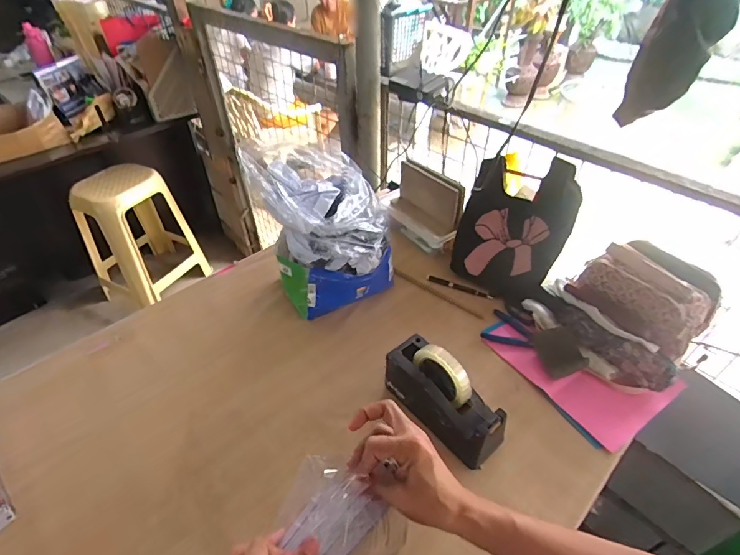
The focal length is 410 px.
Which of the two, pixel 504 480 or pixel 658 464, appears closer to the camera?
pixel 504 480

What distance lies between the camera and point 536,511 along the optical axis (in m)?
0.607

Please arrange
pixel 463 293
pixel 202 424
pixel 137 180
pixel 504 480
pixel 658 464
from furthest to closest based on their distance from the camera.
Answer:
pixel 137 180 → pixel 658 464 → pixel 463 293 → pixel 202 424 → pixel 504 480

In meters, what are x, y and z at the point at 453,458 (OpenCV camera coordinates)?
(0.130, 0.282, 0.640)

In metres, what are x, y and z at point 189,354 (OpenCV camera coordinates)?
(-0.347, 0.148, 0.791)

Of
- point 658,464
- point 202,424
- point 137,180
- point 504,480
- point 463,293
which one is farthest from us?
point 137,180

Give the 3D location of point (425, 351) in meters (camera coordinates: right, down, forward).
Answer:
(0.088, 0.117, 0.651)

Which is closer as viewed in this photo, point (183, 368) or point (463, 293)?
point (183, 368)

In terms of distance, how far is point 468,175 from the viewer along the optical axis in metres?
1.075

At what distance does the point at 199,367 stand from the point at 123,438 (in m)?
0.162

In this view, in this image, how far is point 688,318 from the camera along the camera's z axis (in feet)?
2.337

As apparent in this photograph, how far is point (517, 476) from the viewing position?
25.22 inches

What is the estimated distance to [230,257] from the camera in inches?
110.11

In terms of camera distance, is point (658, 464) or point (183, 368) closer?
point (183, 368)

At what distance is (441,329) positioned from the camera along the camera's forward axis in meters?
0.846

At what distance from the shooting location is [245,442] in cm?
69.5

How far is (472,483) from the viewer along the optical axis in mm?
619

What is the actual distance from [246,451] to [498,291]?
1.978 ft

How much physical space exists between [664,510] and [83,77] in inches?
115.98

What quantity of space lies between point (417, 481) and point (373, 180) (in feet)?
3.278

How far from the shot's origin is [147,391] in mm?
748

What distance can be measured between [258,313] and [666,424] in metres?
0.993

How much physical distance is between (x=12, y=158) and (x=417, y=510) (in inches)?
90.89
